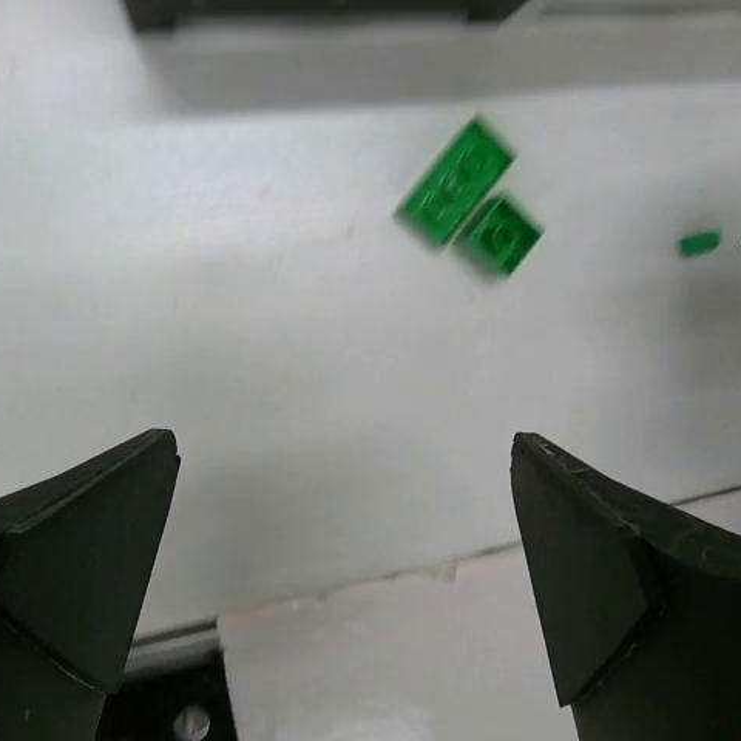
Does the width of the small green brick at (474, 161) fall short of 3 in? True or false?
=> true
Which side of the image should the square green brick at (502, 235) move toward to become horizontally centred?
=> left
Work out the camera-relative left/right, up/down and forward/back move that takes the square green brick at (502, 235) to the spot where the small green brick at (474, 161) is. (in inches) Count right and up and forward as positive.
=> [-0.6, +1.6, -0.1]
Does the square green brick at (502, 235) measure wider than 0.7 in? True or false?
=> true
